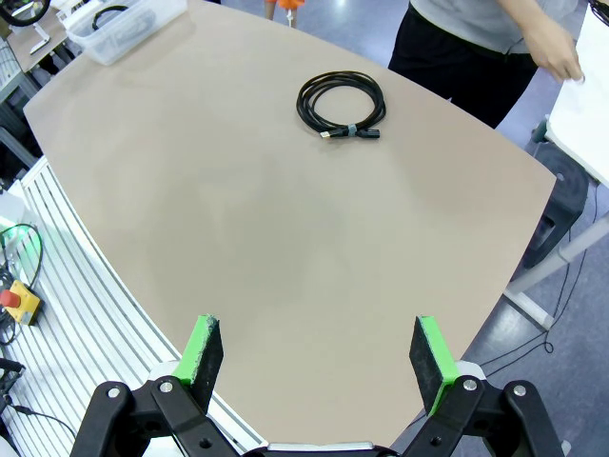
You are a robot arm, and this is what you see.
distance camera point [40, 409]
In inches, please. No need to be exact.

21 in

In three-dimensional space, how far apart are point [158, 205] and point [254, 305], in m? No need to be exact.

0.23 m

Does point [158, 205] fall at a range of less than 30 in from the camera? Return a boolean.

true

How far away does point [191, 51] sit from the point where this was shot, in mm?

686 mm

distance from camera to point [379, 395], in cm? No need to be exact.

39 cm

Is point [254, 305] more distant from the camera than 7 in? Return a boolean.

true

